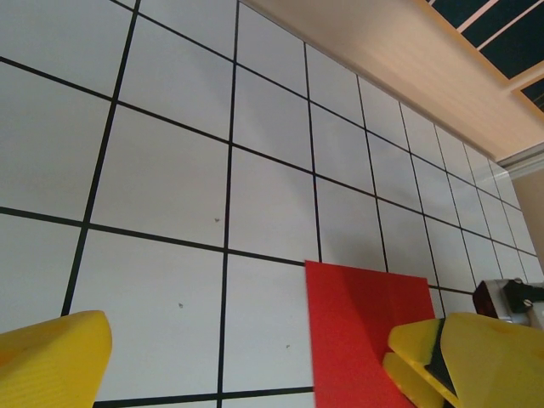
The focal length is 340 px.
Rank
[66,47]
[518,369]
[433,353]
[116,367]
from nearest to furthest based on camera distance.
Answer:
[518,369] < [116,367] < [433,353] < [66,47]

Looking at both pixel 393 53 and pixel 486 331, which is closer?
pixel 486 331

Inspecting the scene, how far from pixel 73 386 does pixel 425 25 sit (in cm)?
54.8

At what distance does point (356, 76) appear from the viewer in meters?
0.486

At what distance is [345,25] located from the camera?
1.499 feet

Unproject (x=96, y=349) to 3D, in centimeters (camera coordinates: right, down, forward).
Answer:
(-4.6, 3.8, 8.8)

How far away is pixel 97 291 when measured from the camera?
7.90 inches

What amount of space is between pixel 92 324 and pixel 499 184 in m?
0.795

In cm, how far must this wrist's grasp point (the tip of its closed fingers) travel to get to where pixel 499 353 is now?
5.3

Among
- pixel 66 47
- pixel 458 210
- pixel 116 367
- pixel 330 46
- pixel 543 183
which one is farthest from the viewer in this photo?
pixel 543 183

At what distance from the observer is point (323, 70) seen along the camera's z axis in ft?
1.439

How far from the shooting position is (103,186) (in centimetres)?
22.4

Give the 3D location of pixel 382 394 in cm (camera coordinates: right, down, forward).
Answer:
(10.2, 17.2, 30.4)

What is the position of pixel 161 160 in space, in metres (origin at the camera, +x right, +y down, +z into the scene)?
(-0.083, -0.035, 0.257)

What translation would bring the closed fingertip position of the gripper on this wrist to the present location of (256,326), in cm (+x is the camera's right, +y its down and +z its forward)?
(-1.2, 5.7, 16.0)

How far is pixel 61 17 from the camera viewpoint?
0.249 meters

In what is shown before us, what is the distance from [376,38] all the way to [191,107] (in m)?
0.327

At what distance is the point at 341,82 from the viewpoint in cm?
45.5

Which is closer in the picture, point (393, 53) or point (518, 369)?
point (518, 369)

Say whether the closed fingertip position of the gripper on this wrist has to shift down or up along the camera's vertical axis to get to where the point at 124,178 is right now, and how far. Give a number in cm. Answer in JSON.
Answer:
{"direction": "up", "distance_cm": 5.3}

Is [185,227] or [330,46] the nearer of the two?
[185,227]

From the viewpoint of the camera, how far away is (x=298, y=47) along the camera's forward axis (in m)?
0.423

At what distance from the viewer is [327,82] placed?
1.426 ft

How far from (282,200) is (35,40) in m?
0.223

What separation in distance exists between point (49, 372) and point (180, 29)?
32.1cm

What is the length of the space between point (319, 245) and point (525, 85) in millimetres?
528

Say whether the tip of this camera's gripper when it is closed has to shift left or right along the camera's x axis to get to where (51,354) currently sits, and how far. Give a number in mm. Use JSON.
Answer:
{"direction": "left", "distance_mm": 48}
